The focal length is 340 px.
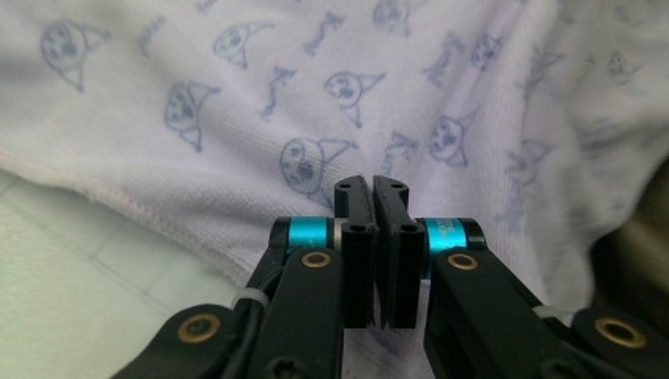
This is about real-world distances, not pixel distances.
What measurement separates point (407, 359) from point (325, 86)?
0.098 m

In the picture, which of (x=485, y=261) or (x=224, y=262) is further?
(x=224, y=262)

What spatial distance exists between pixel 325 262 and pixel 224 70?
3.64 inches

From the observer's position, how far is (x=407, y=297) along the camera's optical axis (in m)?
0.079

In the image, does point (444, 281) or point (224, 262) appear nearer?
point (444, 281)

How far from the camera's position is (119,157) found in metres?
0.110

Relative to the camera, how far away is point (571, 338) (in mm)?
57

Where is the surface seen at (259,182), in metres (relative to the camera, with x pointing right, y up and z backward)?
(-0.024, 0.002, -0.109)

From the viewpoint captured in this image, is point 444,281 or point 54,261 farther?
point 54,261

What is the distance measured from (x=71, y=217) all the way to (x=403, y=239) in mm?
122

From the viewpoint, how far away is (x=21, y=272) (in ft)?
0.379

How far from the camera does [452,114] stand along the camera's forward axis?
0.133m

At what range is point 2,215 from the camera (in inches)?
4.91

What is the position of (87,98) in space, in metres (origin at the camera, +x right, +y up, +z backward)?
(-0.088, 0.032, -0.120)

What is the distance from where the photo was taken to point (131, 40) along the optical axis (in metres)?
0.128

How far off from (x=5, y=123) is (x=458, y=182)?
0.150 metres

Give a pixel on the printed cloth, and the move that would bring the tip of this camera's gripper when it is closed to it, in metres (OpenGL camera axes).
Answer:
[239, 95], offset (-0.044, 0.041, -0.009)

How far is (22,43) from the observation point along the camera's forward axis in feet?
0.396
